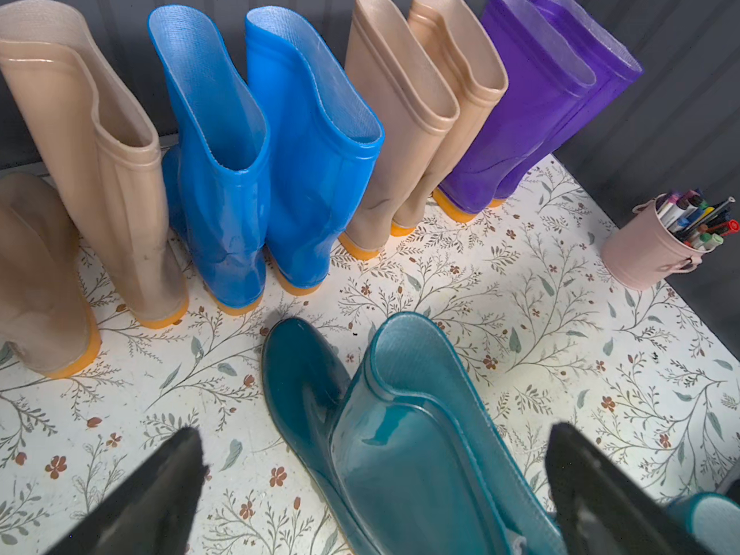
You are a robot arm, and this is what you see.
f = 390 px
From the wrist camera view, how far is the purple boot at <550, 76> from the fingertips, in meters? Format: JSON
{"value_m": 0.405}
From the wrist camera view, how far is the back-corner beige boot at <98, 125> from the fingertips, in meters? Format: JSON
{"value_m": 0.230}
